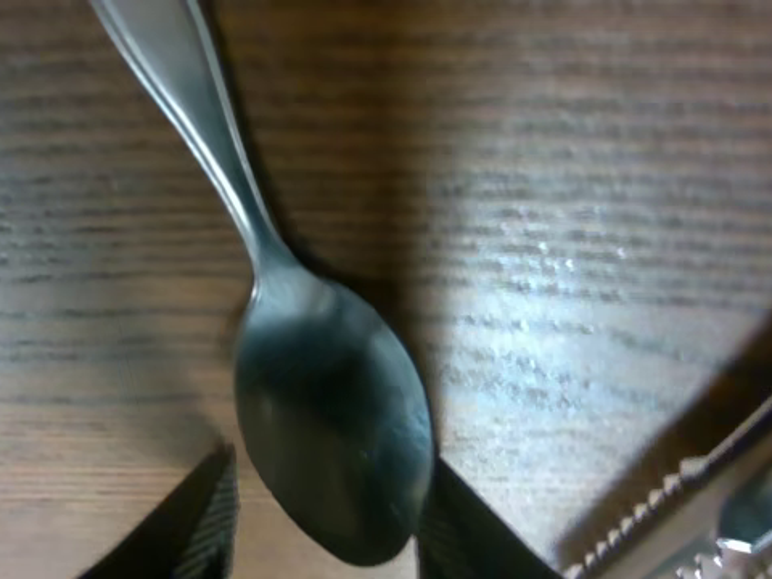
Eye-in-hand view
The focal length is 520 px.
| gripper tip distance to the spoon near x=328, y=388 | 0.029 metres. |
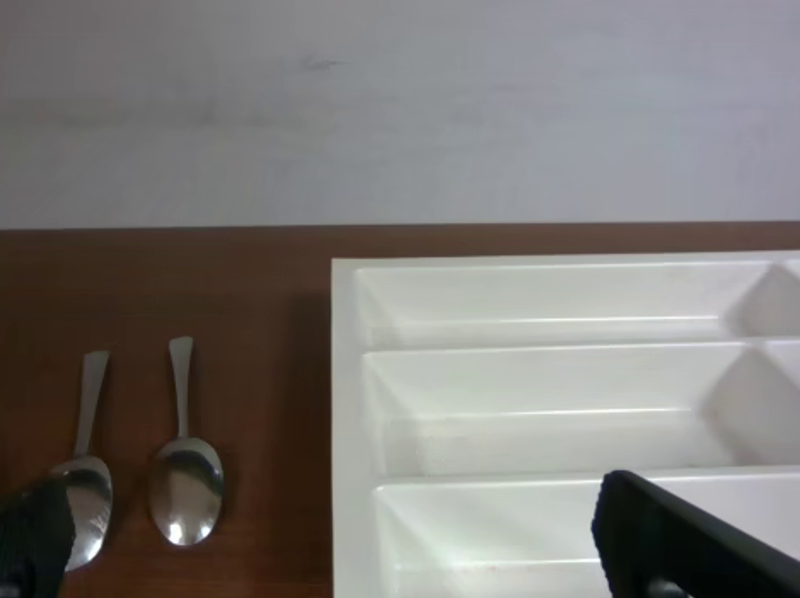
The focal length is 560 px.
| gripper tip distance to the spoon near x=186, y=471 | 0.230 metres. |
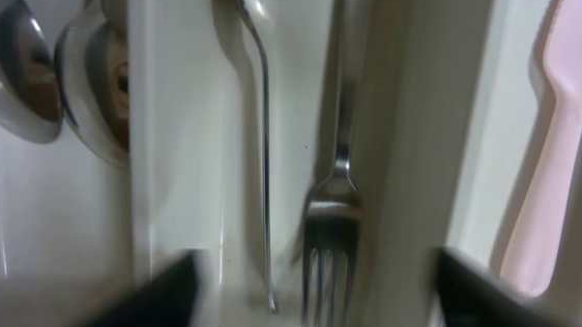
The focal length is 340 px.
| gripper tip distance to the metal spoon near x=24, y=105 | 0.150 metres. |
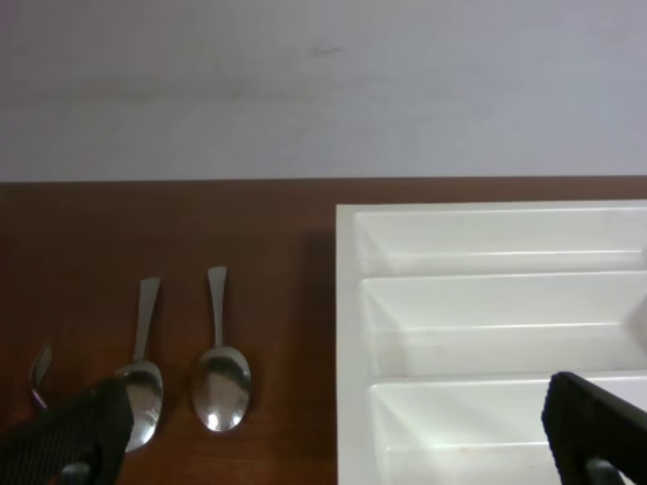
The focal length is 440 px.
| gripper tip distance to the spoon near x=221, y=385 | 0.224 metres. |
